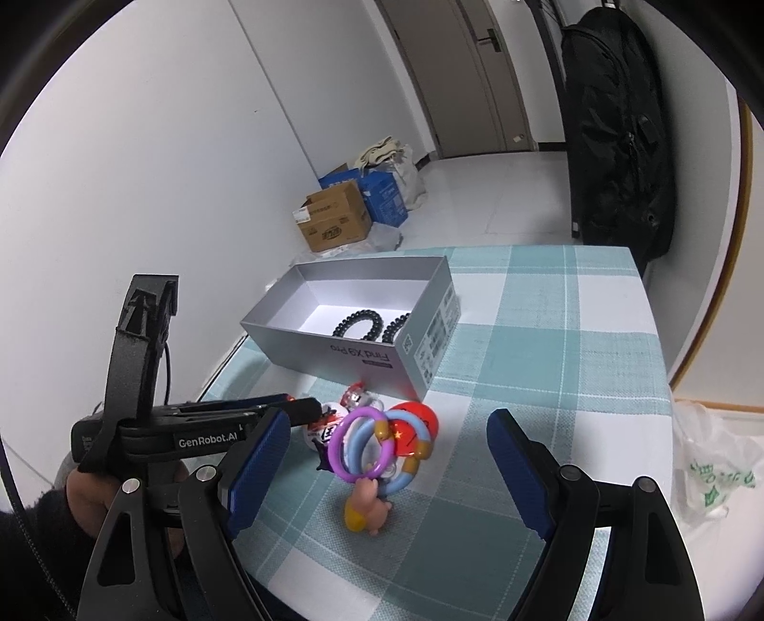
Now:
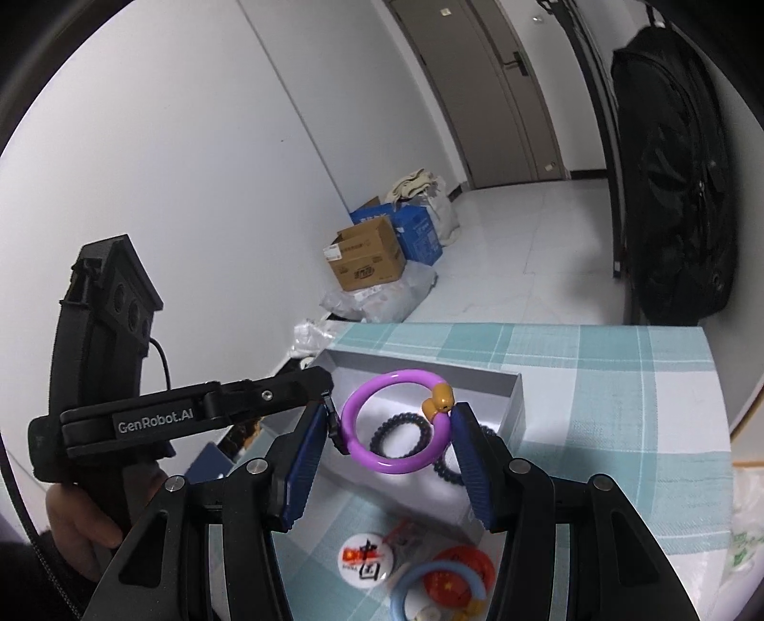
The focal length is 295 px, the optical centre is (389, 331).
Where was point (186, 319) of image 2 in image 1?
hidden
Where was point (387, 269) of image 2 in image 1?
[353, 230]
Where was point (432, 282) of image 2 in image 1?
[397, 242]
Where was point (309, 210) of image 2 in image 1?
[280, 176]
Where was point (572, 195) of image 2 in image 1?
[538, 165]
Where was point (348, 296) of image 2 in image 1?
[317, 256]
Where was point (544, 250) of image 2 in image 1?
[506, 213]
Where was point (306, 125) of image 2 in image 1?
[279, 97]
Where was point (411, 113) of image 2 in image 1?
[382, 86]
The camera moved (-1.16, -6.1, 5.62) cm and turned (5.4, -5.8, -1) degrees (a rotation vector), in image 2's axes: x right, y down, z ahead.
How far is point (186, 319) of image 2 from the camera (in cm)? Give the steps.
In image 1: hidden, so can't triangulate
Depth by eye ≈ 78.8 cm
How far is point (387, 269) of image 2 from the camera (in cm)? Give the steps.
In image 1: (353, 230)
Lens distortion: small
Corrected for the turn = (353, 230) rotated by (-5.4, 5.8, 1) degrees = (385, 260)
Shift in y = 260 - 269 = -9 px, too small to triangulate
Depth by eye ≈ 111.7 cm
